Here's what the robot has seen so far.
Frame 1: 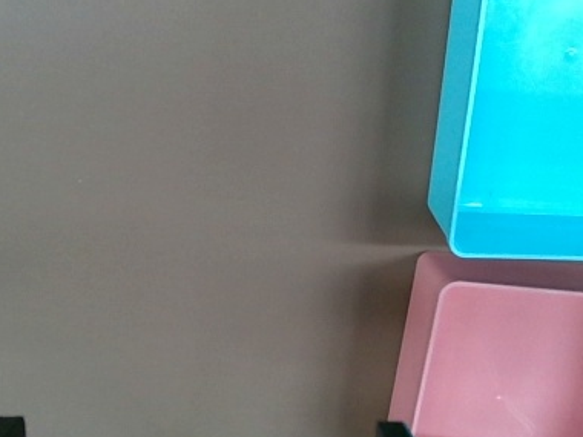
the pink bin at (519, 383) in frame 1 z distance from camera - 0.612 m
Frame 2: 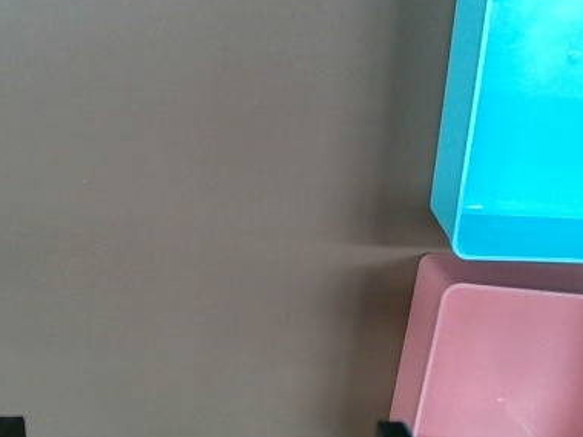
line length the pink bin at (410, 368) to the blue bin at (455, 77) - 0.262 m
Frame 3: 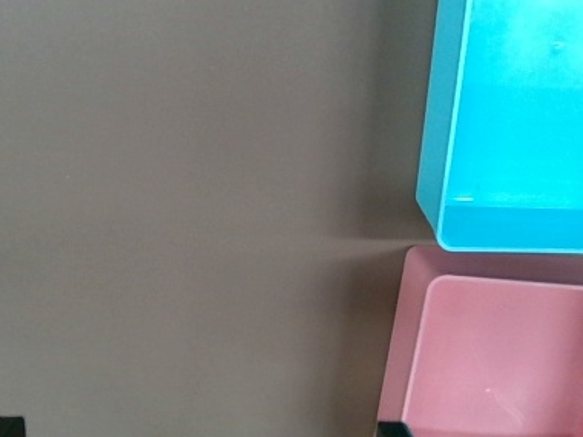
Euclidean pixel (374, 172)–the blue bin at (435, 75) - 0.098 m
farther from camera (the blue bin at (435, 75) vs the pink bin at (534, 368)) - The pink bin
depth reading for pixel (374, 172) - 0.544 m
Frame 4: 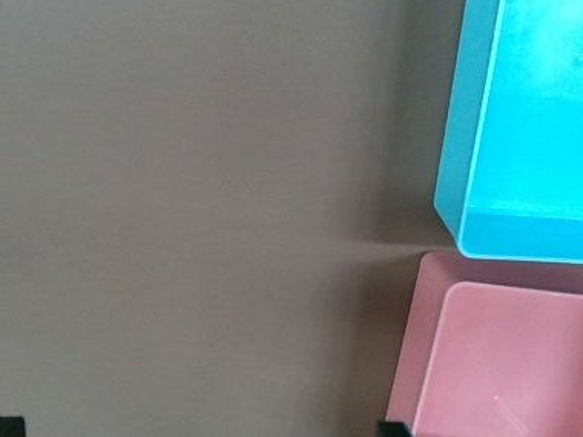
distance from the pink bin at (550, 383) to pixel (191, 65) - 0.474 m
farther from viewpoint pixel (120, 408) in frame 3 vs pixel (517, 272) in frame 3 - Pixel (120, 408) in frame 3
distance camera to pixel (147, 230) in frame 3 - 0.540 m
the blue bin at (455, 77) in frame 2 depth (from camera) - 0.498 m
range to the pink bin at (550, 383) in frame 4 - 0.621 m
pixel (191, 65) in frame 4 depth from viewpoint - 0.501 m
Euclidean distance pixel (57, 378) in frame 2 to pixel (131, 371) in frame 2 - 0.075 m
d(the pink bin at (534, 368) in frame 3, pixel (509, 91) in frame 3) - 0.280 m
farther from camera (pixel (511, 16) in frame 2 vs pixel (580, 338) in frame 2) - Pixel (580, 338) in frame 2
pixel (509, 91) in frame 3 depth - 0.536 m
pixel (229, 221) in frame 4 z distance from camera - 0.544 m
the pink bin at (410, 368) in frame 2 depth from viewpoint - 0.555 m
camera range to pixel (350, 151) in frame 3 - 0.536 m
